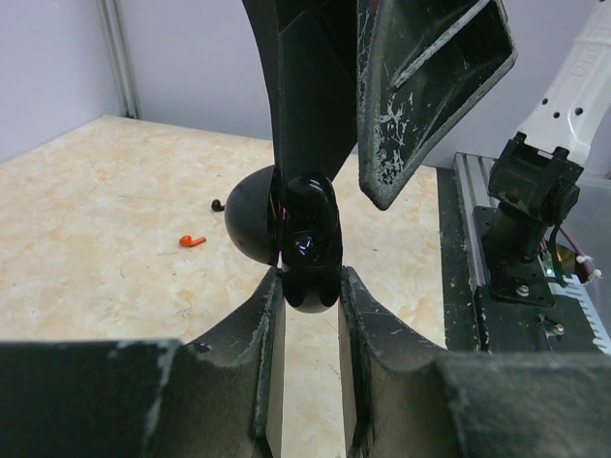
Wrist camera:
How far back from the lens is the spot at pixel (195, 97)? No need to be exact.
82 cm.
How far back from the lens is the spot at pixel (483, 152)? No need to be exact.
74 cm.
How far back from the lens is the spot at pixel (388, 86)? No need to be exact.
11 cm.
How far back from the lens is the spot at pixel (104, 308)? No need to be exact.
39 cm.
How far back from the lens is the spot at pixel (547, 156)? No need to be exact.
39 cm.
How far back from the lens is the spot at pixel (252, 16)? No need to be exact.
14 cm.
